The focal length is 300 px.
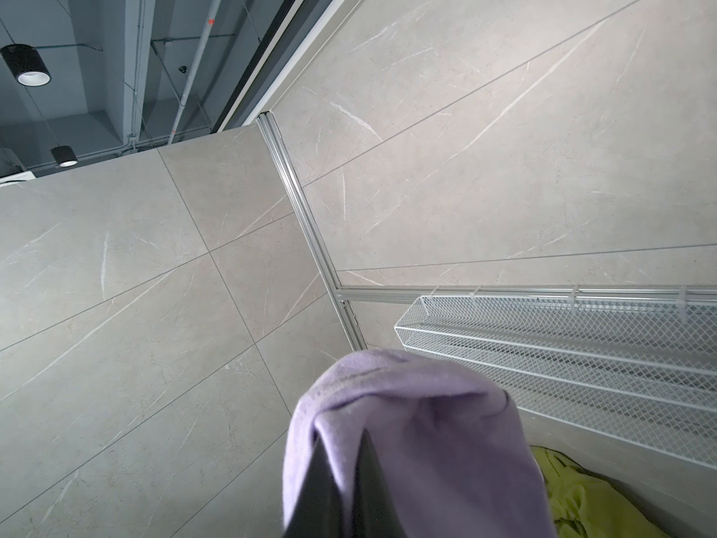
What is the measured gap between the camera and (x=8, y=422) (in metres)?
0.513

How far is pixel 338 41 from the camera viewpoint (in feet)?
1.863

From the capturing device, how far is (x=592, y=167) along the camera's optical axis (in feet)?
1.285

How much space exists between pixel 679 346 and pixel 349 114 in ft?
2.029

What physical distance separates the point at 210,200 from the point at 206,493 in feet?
2.185

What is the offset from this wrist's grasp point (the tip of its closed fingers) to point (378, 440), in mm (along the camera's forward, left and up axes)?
(10, -12, -5)

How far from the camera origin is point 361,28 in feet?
1.721

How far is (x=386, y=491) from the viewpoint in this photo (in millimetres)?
68

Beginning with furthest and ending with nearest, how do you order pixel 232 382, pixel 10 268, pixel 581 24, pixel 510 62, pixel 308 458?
1. pixel 232 382
2. pixel 10 268
3. pixel 510 62
4. pixel 581 24
5. pixel 308 458

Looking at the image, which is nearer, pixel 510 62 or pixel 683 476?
pixel 510 62

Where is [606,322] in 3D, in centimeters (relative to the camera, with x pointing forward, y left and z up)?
(44.5, -35.2, -7.1)

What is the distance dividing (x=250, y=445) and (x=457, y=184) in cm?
76.8

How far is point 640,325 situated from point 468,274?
0.248 metres

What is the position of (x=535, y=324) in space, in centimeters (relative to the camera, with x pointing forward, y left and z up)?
(51.6, -29.3, -8.7)

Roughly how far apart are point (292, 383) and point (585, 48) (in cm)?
86.5

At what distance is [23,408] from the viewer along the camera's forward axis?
526 mm

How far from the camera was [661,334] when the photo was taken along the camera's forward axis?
0.406m

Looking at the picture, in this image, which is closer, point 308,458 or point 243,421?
point 308,458

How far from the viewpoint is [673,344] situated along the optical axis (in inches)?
15.75

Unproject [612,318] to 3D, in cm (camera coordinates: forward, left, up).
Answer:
(43.7, -35.3, -6.5)

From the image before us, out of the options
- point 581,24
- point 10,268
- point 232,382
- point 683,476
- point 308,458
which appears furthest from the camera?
point 232,382

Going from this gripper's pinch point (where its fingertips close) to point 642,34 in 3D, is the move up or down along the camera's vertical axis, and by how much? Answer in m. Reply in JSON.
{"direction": "up", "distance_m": 0.272}

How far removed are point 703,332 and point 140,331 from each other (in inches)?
36.49

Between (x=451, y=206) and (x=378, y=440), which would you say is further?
(x=451, y=206)

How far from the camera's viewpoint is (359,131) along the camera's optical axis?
0.627 metres

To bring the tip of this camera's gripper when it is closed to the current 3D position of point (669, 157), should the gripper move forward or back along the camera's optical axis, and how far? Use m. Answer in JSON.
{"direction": "forward", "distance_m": 0.250}

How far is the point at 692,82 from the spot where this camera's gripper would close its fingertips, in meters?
0.452
